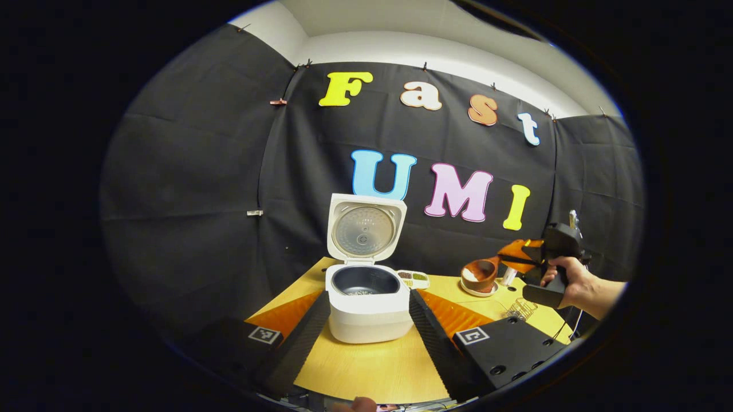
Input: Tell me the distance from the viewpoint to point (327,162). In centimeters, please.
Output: 90.2 cm
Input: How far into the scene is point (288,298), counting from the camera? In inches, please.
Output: 21.4 in
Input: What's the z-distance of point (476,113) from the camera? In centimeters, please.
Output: 75.5 cm
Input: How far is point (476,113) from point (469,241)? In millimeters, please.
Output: 816 mm
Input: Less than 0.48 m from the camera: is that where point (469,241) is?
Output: no
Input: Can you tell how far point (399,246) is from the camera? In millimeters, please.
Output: 928 mm
